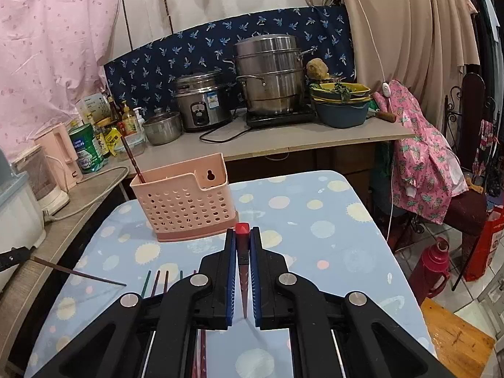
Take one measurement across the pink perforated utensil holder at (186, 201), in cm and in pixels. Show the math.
Physical size ≈ 15.9 cm
Edge pixels: (175, 163), (193, 238)
Apparent size = √((193 − 175)² + (238 − 163)²) = 77 px
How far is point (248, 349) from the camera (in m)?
0.23
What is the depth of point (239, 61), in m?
0.81
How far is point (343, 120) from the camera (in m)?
0.75
